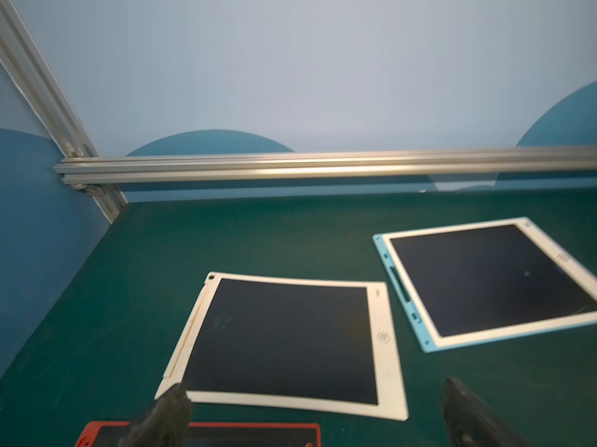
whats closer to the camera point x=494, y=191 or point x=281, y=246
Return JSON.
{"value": "point x=281, y=246"}
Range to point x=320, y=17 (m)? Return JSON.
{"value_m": 0.339}
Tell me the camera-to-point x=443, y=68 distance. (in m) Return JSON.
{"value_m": 0.365}
